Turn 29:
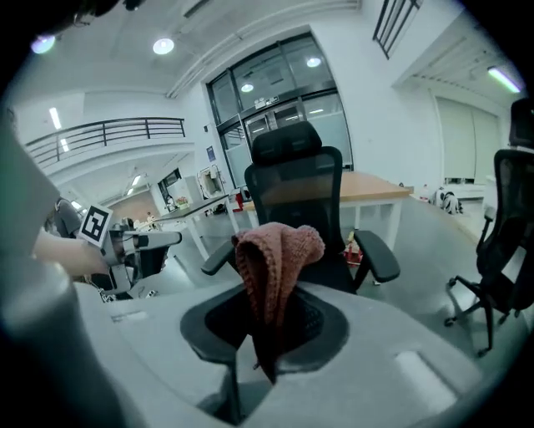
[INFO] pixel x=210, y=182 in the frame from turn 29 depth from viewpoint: 12 feet
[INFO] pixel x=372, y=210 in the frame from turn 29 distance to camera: 6 feet
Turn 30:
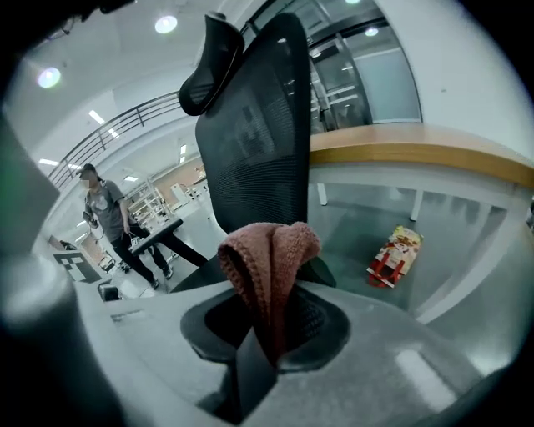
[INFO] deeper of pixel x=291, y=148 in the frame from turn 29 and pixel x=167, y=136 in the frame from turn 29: Pixel x=167, y=136 in the frame from turn 29
